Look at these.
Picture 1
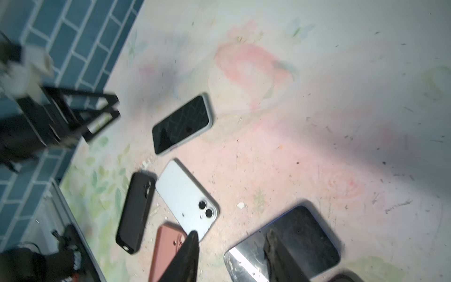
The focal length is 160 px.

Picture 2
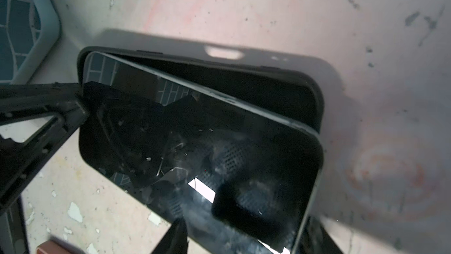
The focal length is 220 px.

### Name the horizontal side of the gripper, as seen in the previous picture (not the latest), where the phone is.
left

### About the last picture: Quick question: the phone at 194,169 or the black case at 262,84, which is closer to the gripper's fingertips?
phone

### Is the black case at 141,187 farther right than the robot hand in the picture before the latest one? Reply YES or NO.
NO

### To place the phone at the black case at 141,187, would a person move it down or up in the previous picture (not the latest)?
down

